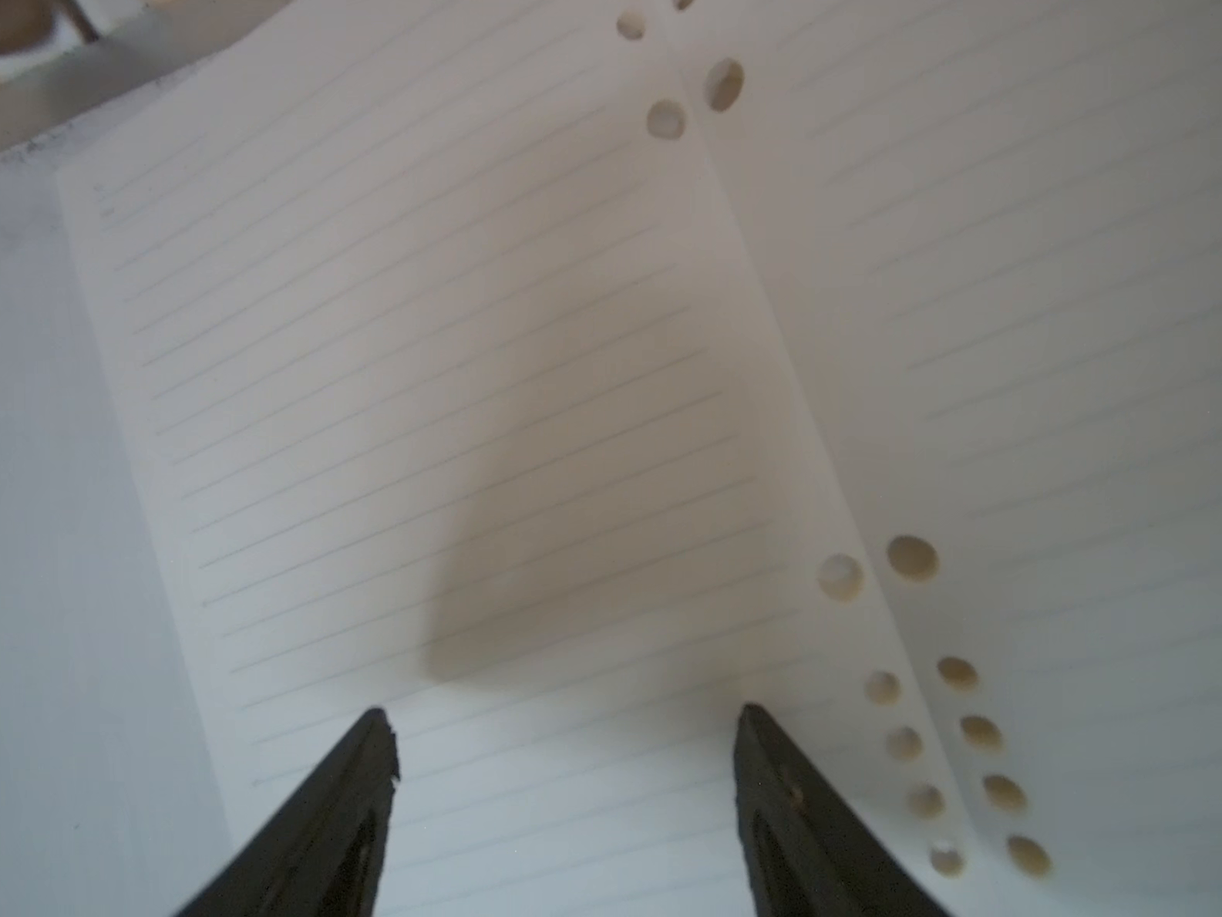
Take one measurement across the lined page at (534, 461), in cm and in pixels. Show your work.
Real size ≈ 14.7 cm
Edge pixels: (162, 563), (798, 389)
Size in pixels = √((798 - 162)² + (563 - 389)²) = 659 px
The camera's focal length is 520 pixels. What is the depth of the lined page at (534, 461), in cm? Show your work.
Depth = focal length × real size / size in pixels = 520 × 14.7 / 659 = 11.6 cm
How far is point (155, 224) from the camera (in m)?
0.127
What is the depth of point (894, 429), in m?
0.094
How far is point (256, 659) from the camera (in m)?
0.120
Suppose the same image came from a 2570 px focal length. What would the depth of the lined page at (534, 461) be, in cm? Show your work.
Depth = focal length × real size / size in pixels = 2570 × 14.7 / 659 = 57.3 cm
